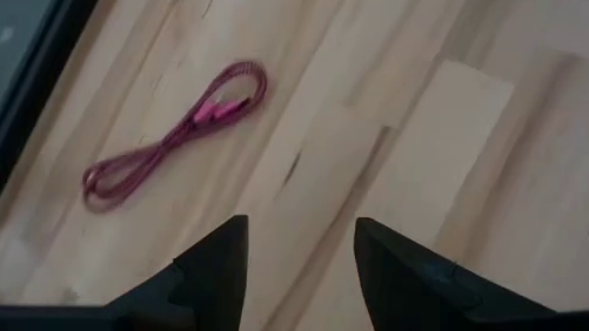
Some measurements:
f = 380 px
Euclidean distance the surface at [320, 103] to the surface at [389, 169]: 2 inches
the surface at [31, 244] depth: 11 inches
the surface at [52, 281] depth estimate: 10 inches
the surface at [389, 169] compared to the surface at [61, 301], nearer: the surface at [389, 169]
distance from camera to the surface at [238, 177]: 10 inches
depth to the surface at [320, 103]: 9 inches
the surface at [353, 117] z distance from camera: 9 inches
